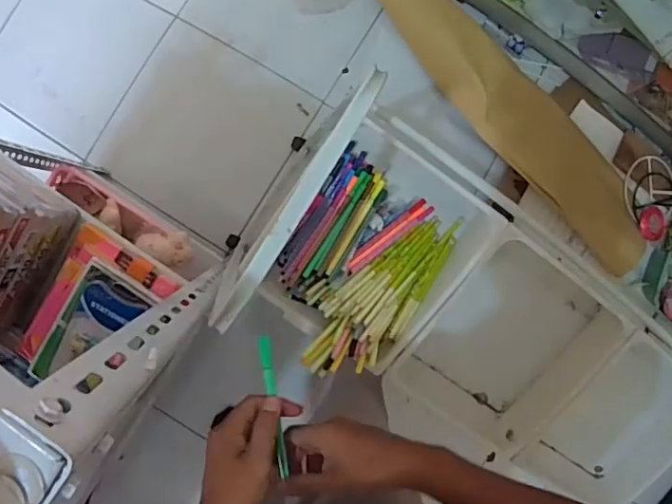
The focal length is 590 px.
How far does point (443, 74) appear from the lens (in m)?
1.215

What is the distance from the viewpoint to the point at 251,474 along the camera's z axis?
476 millimetres

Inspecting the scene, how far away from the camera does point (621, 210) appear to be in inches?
48.50

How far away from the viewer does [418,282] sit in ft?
2.830

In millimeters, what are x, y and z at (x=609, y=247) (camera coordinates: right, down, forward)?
(632, -3, 1246)

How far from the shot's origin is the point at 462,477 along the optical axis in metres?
0.497

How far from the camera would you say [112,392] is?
0.924 feet

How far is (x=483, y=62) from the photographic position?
3.832 feet

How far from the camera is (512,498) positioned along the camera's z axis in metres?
0.473

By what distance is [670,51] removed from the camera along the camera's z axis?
2.922 feet
